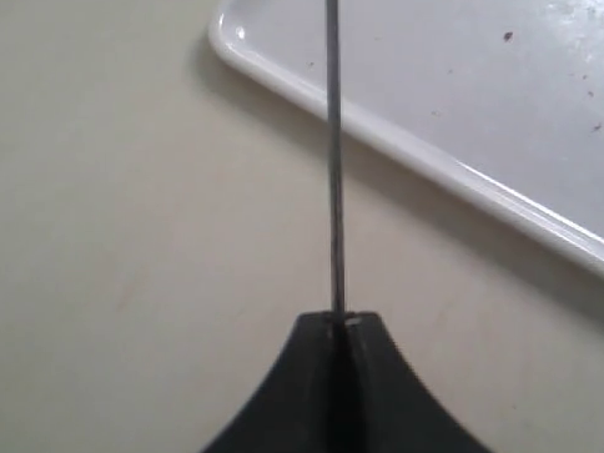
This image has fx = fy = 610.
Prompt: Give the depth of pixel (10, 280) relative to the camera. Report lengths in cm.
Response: Approx. 27.0 centimetres

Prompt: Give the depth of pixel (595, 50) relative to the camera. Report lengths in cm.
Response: Approx. 28.2 centimetres

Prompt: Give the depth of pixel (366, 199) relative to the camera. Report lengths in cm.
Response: Approx. 26.5 centimetres

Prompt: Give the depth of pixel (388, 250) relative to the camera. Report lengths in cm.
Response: Approx. 25.3 centimetres

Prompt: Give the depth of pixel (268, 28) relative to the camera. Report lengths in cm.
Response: Approx. 31.5 centimetres

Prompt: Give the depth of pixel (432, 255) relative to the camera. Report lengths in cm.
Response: Approx. 25.0 centimetres

